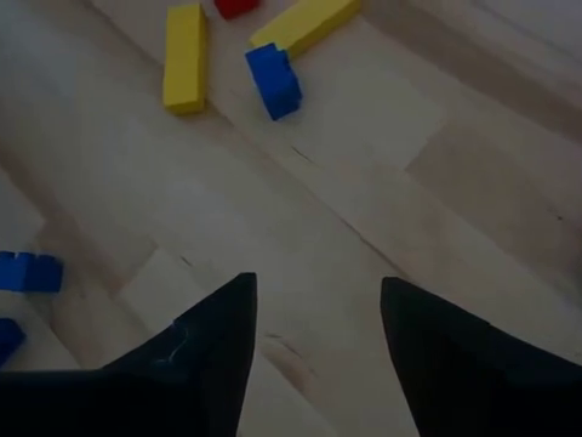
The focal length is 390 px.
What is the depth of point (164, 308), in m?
0.251
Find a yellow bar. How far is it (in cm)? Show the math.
Pixel: (187, 22)
Endpoints: (166, 58), (206, 59)
Size in pixels = √((206 − 166)² + (59 − 58)²) = 40 px
Real size ≈ 2.7 cm
Depth = focal length × real size ÷ size in pixels = 390 × 2.7 ÷ 40 = 26.3 cm
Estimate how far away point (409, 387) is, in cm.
8.8
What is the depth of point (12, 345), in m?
0.260
